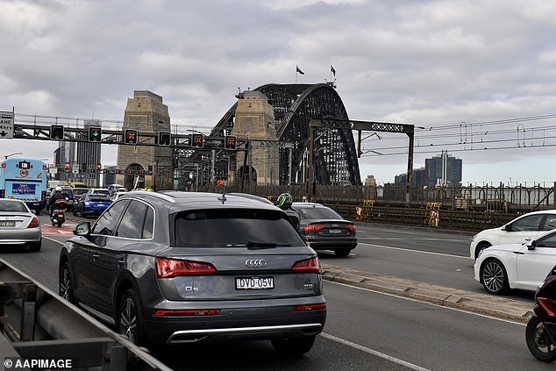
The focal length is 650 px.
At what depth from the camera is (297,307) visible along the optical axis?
6227 millimetres

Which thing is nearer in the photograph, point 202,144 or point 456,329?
point 456,329

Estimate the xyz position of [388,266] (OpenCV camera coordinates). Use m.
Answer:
(2.89, 2.12, 17.20)

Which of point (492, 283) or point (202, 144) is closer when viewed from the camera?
point (492, 283)

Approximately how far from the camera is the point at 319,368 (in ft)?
21.7

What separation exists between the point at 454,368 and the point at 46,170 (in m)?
43.0

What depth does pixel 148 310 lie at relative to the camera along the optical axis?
5910 mm

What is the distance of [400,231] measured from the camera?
36.7 m

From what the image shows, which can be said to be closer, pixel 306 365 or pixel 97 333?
pixel 97 333

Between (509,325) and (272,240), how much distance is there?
4.63 m

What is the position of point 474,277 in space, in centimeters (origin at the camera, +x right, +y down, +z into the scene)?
(459, 216, 1532)

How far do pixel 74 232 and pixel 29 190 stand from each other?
38.9 m

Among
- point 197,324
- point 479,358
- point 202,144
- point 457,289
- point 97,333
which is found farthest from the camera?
point 202,144

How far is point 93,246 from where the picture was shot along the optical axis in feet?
24.9

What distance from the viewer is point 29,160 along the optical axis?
1767 inches

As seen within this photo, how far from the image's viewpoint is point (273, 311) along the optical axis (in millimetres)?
6074

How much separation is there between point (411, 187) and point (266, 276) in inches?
1751

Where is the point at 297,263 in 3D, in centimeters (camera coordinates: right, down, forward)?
(19, 76, 641)

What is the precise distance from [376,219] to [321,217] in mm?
27076

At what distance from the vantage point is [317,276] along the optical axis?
655 centimetres

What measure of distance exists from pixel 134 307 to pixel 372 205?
45085 millimetres

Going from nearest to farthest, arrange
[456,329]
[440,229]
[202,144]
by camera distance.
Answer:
[456,329], [440,229], [202,144]

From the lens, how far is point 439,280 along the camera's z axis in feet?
47.7
